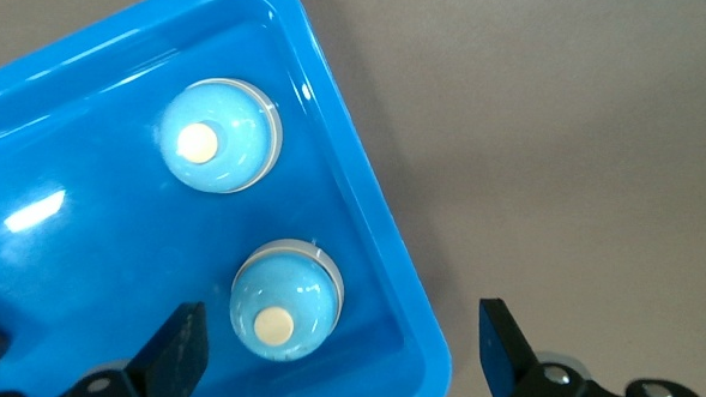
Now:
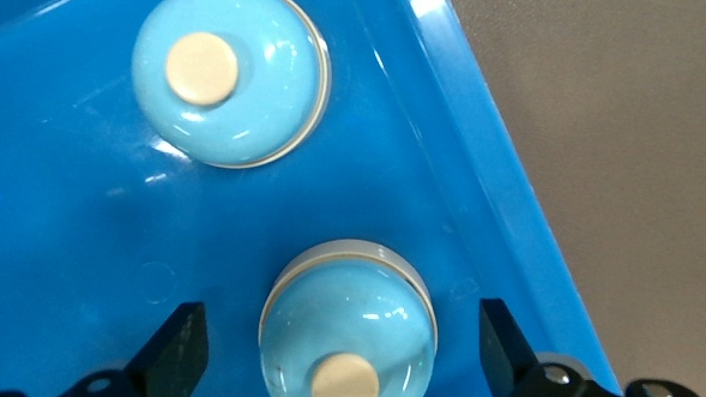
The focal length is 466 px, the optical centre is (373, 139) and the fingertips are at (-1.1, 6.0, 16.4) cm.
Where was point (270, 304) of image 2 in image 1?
[238, 277]
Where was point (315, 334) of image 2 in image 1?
[259, 296]
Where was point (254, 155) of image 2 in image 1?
[233, 186]
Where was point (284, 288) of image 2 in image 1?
[246, 267]
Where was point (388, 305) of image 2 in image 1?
[304, 279]
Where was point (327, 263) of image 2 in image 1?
[272, 254]
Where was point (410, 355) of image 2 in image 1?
[316, 309]
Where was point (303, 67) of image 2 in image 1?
[258, 134]
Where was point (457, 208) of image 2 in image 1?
[356, 221]
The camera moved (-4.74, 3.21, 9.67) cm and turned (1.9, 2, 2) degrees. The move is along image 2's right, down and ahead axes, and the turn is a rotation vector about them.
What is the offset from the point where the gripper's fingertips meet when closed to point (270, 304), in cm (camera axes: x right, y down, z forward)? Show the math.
Match in image 1: (238, 277)
Lens distortion: small
Without the rotation = (238, 277) rotated by (-1.9, -2, -2) degrees = (224, 301)
Disparity in x = 224 − 270 = -46 px
Pixels from centre = 224 − 373 = -149 px
Depth = (focal length × move right − pixels from centre × move ahead) / disparity = (466 × (-4.74) − (-149) × 9.67) / (-46) = (-2208.84 − (-1440.83)) / (-46) = -768.01 / (-46) = 16.7 cm
Right of the camera = (x − centre x) × depth / focal length = (270 − 373) × 16.7 / 466 = -3.7 cm
Down from the camera = (y − centre y) × depth / focal length = (304 − 139) × 16.7 / 466 = 5.9 cm
Offset = (right, down, depth) − fingertips = (-3.7, 5.9, 16.7) − (-1.1, 6.0, 16.4) = (-2.6, -0.1, 0.3) cm
Between the fingers? maybe
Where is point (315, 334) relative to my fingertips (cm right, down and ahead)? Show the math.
Match in image 1: (259, 296)
Lens distortion: small
Without the rotation = (259, 296) rotated by (-1.9, -2, -2) degrees = (246, 319)
Disparity in x = 246 − 315 = -69 px
Pixels from centre = 246 − 373 = -127 px
Depth = (focal length × move right − pixels from centre × move ahead) / disparity = (466 × (-4.74) − (-127) × 9.67) / (-69) = (-2208.84 − (-1228.09)) / (-69) = -980.75 / (-69) = 14.2 cm
Right of the camera = (x − centre x) × depth / focal length = (315 − 373) × 14.2 / 466 = -1.8 cm
Down from the camera = (y − centre y) × depth / focal length = (334 − 139) × 14.2 / 466 = 5.9 cm
Offset = (right, down, depth) − fingertips = (-1.8, 5.9, 14.2) − (-1.1, 6.0, 16.4) = (-0.7, -0.1, -2.2) cm
Between the fingers? yes
